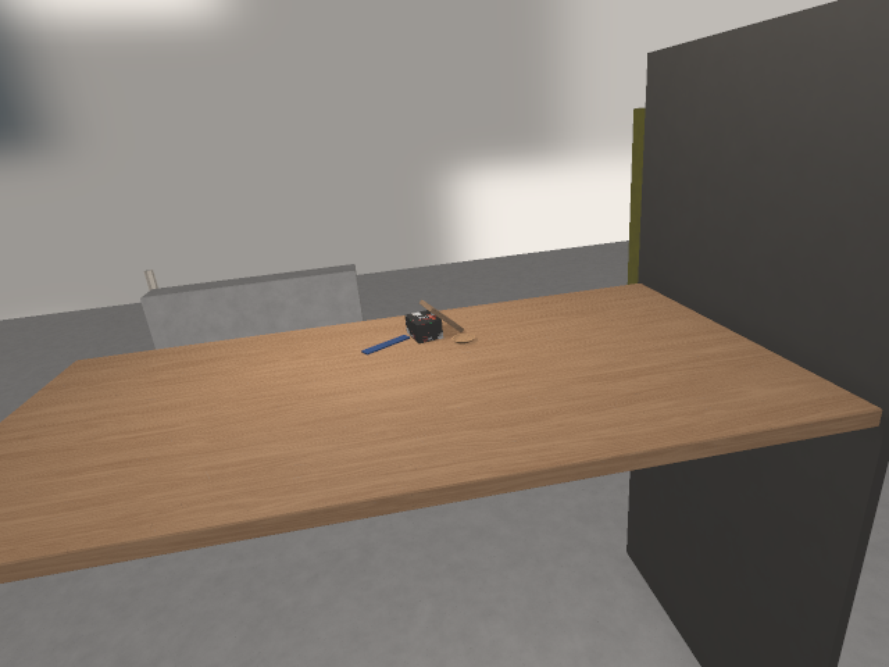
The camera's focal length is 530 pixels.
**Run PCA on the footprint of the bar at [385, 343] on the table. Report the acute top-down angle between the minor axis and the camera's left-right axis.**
51 deg

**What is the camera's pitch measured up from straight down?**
69 deg

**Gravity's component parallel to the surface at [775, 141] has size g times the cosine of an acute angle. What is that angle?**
0 deg

